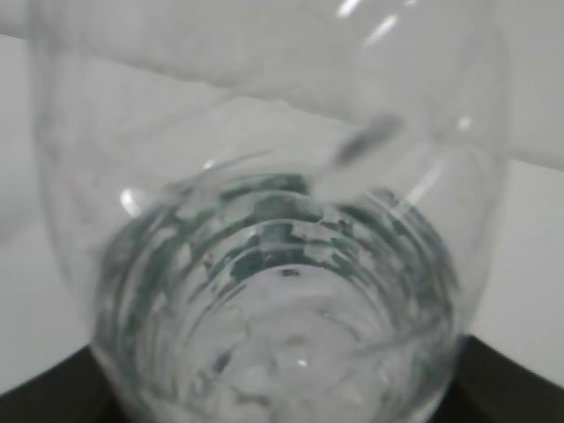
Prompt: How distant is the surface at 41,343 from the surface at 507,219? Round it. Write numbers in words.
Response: Thirty-six centimetres.

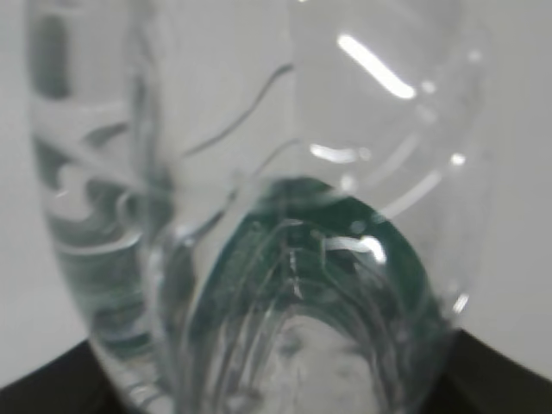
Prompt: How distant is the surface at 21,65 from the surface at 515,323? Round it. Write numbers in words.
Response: Forty centimetres.

